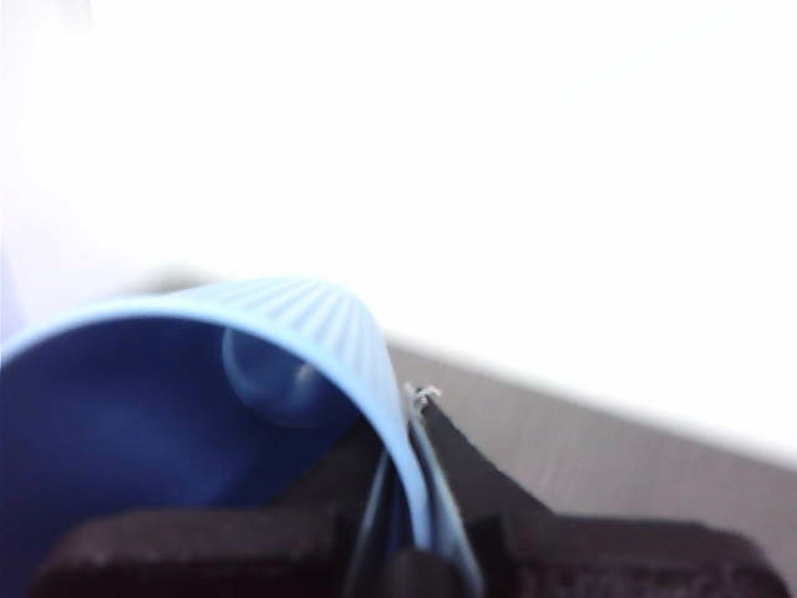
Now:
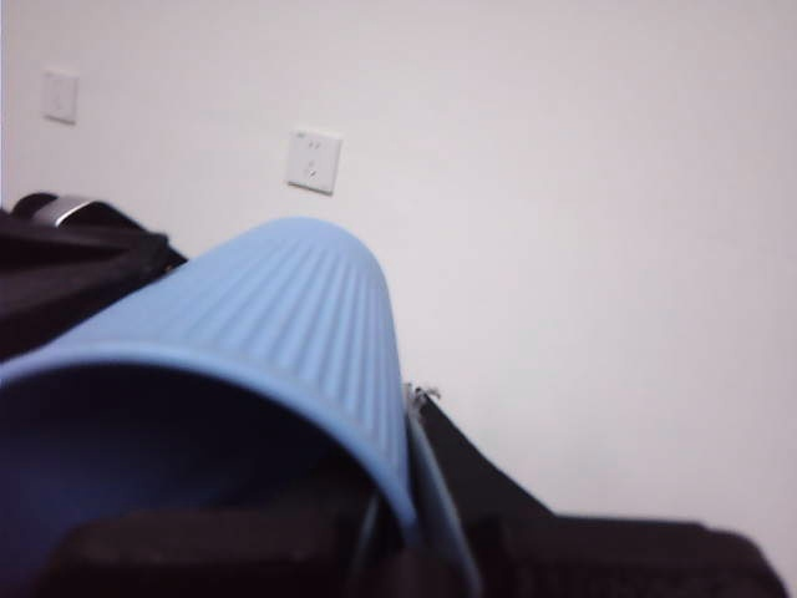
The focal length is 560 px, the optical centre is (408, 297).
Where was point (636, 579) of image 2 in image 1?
on the gripper
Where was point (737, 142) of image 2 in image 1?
out of view
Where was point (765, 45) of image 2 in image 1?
out of view
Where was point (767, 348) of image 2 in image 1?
out of view
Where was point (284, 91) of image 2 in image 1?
out of view
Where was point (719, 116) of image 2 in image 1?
out of view
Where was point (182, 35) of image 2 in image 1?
out of view
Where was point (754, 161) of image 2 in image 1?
out of view
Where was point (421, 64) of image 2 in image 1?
out of view
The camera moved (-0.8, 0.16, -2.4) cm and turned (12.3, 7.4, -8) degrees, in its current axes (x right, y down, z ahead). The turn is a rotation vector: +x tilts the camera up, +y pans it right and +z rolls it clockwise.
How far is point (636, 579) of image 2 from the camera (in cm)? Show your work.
Match in image 1: it moves with the camera, so can't triangulate
Estimated depth ~ 5.4 cm
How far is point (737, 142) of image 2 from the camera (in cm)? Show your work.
Match in image 1: out of view, so can't triangulate
Estimated depth ~ 68.3 cm
